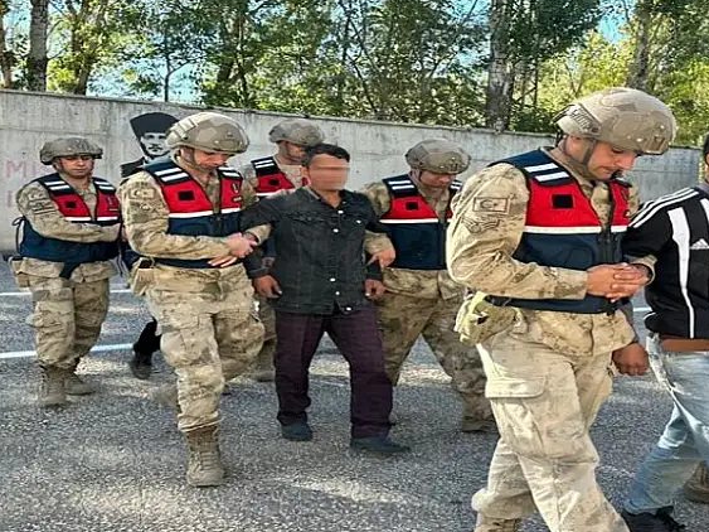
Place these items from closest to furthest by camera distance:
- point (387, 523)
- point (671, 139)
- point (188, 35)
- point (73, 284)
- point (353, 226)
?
point (671, 139) < point (387, 523) < point (353, 226) < point (73, 284) < point (188, 35)

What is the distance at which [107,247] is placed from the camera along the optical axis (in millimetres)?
5496

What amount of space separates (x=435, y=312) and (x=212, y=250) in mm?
1392

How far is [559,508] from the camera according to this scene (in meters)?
2.67

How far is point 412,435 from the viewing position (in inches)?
188

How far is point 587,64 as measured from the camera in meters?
35.0

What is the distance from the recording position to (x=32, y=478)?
4077mm

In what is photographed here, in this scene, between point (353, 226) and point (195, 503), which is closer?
point (195, 503)

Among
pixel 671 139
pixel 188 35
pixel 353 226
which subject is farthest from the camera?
pixel 188 35

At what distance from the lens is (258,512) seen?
145 inches

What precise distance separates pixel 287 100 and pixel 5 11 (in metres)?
5.89

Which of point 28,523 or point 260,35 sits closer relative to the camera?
point 28,523

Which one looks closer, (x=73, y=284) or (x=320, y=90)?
(x=73, y=284)

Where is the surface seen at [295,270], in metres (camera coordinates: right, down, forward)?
(-0.28, 0.02, 4.48)

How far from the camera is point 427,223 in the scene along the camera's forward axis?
486 cm

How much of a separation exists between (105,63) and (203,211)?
1694 centimetres

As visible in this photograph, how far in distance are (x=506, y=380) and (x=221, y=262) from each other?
1.79 meters

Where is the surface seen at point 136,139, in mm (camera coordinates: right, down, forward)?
(-3344, -1973, 14323)

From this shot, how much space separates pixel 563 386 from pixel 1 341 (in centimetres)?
533

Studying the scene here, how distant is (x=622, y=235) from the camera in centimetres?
292

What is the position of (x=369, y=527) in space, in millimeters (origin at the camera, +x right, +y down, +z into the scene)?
(65, 1015, 3527)

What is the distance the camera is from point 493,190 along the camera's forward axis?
2.72m

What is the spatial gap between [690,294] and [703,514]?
118 cm
